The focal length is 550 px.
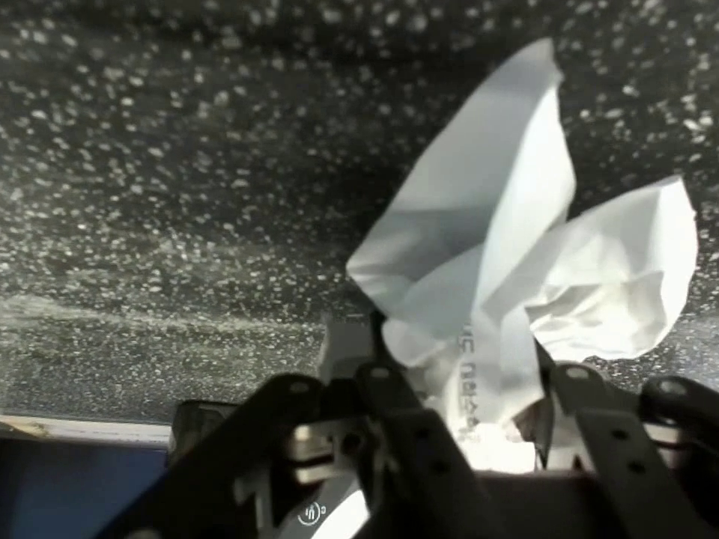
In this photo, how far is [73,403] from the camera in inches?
15.33

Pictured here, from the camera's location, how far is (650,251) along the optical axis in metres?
0.135

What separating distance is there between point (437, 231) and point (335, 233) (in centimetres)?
3.2

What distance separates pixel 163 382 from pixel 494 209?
0.853 feet

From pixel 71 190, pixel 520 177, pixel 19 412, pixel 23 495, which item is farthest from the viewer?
pixel 23 495

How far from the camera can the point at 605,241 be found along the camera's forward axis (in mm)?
137

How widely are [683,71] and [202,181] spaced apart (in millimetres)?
104

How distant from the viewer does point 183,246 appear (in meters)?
0.167

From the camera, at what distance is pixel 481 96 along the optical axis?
0.347 feet

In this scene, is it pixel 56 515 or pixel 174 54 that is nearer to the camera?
pixel 174 54

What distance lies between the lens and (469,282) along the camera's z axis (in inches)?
5.16

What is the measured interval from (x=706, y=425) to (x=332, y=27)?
0.340 feet

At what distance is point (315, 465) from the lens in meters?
0.116

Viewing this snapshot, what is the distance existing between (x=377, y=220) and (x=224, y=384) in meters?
0.211

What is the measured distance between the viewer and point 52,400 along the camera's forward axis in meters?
0.382

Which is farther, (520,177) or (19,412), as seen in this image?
(19,412)

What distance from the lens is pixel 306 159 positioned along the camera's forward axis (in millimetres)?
127

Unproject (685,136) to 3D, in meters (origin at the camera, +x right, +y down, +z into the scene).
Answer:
(0.067, -0.027, 0.115)

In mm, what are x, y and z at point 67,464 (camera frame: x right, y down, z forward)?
(-300, 201, 557)

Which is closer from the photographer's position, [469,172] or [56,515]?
[469,172]

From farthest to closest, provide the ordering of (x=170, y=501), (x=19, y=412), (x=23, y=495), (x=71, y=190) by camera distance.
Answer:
(x=23, y=495)
(x=19, y=412)
(x=71, y=190)
(x=170, y=501)

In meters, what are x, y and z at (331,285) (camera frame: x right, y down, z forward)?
(-0.010, 0.006, 0.189)

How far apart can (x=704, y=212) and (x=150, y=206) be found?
143mm
